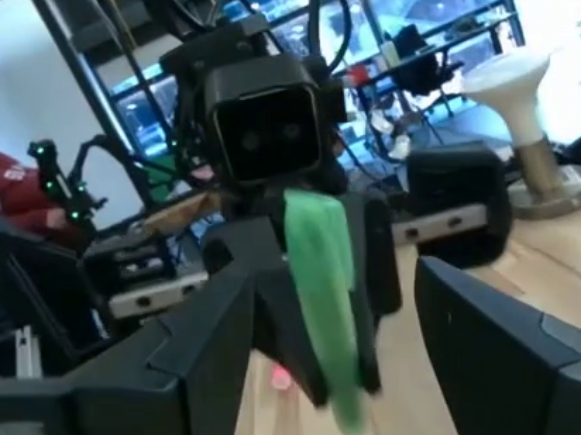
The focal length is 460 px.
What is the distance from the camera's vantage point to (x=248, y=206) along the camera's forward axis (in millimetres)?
210

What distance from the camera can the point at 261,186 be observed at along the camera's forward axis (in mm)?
213

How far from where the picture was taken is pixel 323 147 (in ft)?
0.69

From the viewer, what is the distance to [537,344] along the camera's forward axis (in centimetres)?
6.7

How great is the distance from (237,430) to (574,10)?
516.5cm

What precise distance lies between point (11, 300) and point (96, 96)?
1199 millimetres

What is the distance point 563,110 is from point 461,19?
1424 mm

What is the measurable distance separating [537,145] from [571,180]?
0.190 ft

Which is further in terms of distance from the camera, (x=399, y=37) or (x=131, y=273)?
(x=399, y=37)

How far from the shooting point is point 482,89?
480 mm

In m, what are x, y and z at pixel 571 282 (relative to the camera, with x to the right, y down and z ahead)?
(0.241, 0.055, 0.388)

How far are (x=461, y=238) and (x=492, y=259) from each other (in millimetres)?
19

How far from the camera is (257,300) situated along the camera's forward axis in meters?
0.17

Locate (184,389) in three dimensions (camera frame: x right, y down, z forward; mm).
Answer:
(-13, 22, 58)

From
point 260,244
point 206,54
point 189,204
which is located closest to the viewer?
point 260,244

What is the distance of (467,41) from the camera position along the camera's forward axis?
433.3 cm

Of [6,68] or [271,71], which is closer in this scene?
[271,71]

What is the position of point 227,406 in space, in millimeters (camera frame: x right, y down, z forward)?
(-11, 34, 83)

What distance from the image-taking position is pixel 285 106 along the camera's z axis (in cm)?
19.6

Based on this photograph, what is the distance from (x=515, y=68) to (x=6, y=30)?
463.8 cm

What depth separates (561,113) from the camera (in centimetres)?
349.6

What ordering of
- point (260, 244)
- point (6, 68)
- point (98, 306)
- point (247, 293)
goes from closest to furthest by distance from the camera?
1. point (247, 293)
2. point (260, 244)
3. point (98, 306)
4. point (6, 68)

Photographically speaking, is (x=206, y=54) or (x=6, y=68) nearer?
(x=206, y=54)
